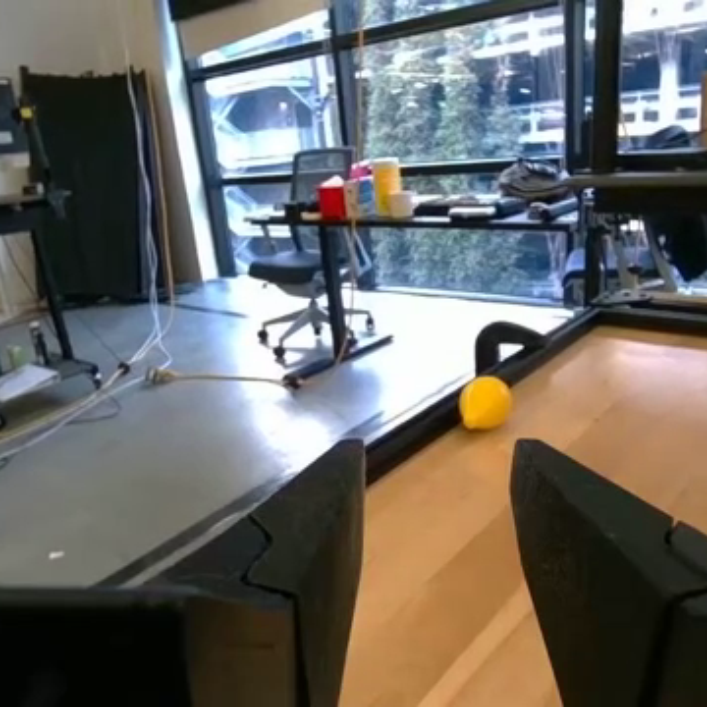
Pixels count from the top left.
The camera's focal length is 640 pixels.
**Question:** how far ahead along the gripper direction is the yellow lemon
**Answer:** Projected onto the approach axis, the distance from the fingertips to the yellow lemon comes to 387 mm.

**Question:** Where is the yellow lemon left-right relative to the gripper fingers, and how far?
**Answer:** The left/right gap between the gripper fingers and the yellow lemon measures 71 mm right.

